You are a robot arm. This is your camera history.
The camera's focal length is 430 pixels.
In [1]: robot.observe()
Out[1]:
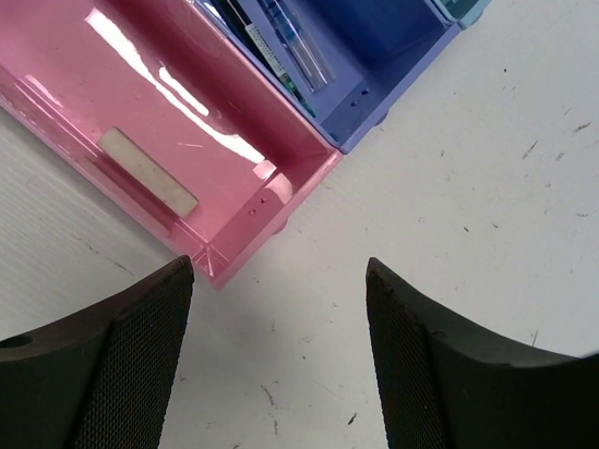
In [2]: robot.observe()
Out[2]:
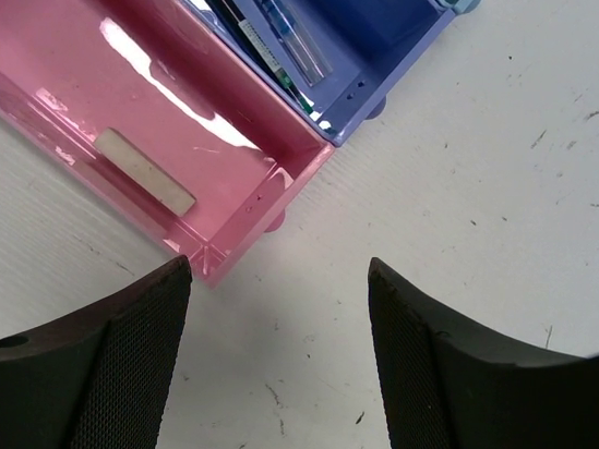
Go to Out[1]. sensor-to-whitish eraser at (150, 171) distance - 204 millimetres
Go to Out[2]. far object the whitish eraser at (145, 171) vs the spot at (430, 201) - The spot at (430, 201)
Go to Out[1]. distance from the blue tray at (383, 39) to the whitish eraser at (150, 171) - 137 millimetres
